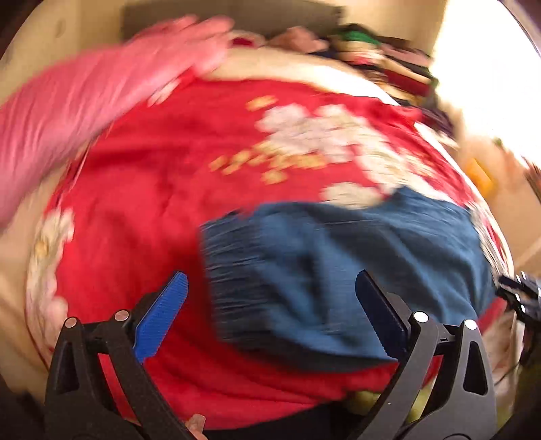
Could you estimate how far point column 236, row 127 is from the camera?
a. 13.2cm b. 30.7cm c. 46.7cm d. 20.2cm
b
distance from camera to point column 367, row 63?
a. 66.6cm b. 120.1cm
b
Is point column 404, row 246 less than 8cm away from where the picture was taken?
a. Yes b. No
b
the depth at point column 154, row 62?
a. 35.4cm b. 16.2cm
a
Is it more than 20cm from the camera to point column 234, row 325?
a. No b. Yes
a
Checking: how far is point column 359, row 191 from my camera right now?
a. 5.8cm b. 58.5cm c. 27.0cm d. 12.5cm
c
